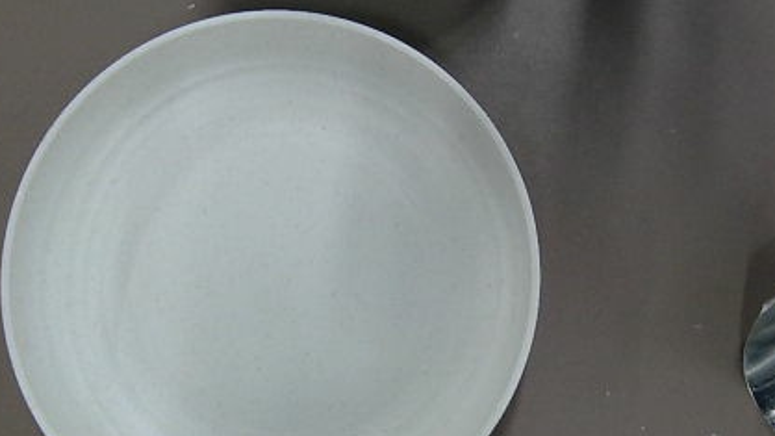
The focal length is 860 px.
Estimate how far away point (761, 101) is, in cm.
33.8
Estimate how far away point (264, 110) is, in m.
0.341
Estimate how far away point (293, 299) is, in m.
0.339
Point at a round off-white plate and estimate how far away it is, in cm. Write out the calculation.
Position in the image: (273, 243)
Opposite edges: (2, 280), (538, 280)
Span in pixels = 538 − 2 = 536 px
Actual span ≈ 20.0 cm
Distance = focal length × actual span ÷ span in pixels = 860 × 20.0 ÷ 536 = 32.1 cm
